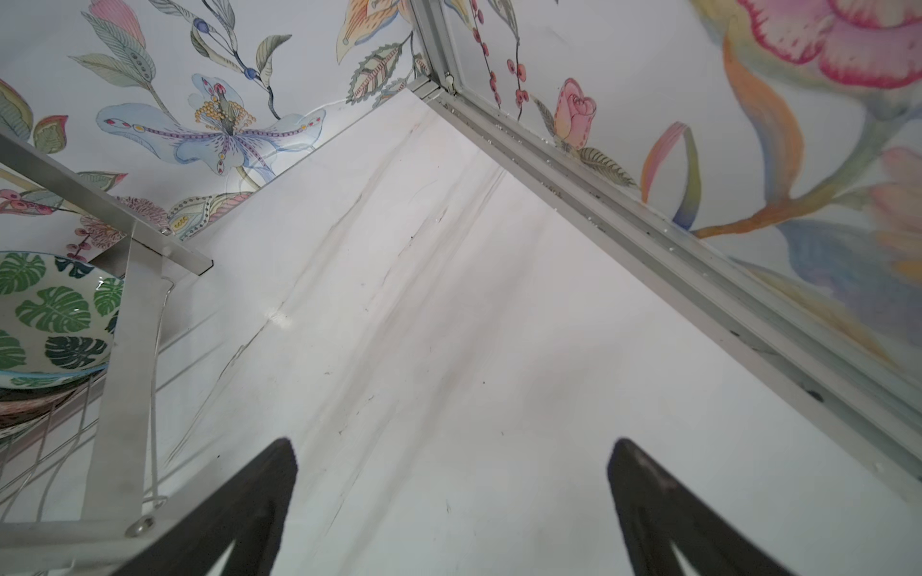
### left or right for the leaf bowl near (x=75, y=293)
Left.

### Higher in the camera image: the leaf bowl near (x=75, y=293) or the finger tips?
The leaf bowl near (x=75, y=293).

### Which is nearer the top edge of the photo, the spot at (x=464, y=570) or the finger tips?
The finger tips.

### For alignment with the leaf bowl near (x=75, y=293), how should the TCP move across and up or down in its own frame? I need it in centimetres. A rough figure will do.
Left 35 centimetres; down 6 centimetres.

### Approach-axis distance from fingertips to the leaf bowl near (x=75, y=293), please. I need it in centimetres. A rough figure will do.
19 centimetres.

